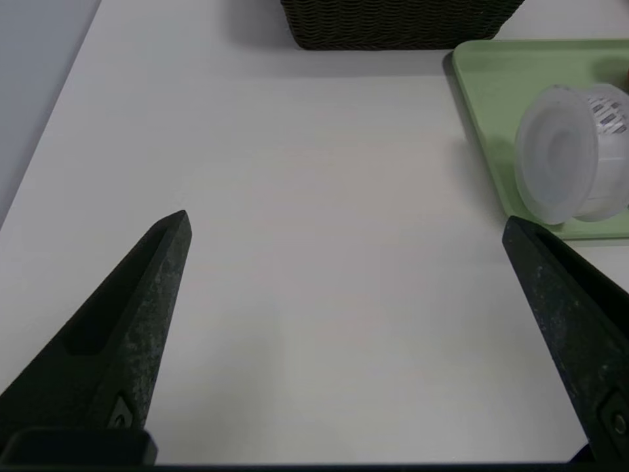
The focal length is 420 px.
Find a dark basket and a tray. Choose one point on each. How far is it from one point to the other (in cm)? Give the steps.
Dark basket: at (331, 23), depth ≈ 44.7 cm
Tray: at (506, 69), depth ≈ 46.5 cm
Difference across the image ≈ 19.9 cm
Depth difference = 46.5 - 44.7 = 1.8 cm
Distance = √(difference across the image² + depth difference²) = √(19.9² + 1.8²) = 20.0 cm
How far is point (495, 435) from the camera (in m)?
0.265
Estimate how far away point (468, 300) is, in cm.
31.6
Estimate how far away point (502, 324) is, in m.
0.306
